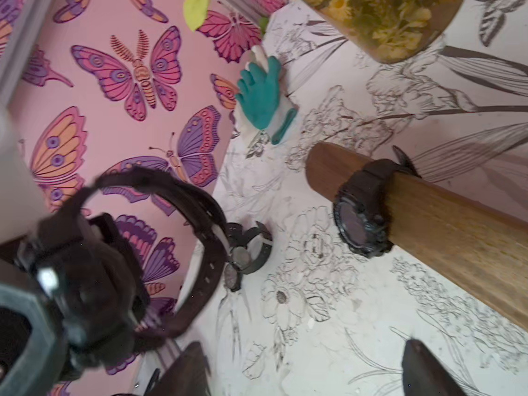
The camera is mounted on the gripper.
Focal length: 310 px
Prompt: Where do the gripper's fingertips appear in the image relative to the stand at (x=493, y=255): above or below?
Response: In the image, the gripper's fingertips are below the stand at (x=493, y=255).

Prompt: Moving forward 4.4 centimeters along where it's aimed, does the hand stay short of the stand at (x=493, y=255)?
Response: Yes

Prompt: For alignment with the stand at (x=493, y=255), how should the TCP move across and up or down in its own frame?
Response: The gripper should go 11.0 centimeters to the right and 3.0 centimeters down.

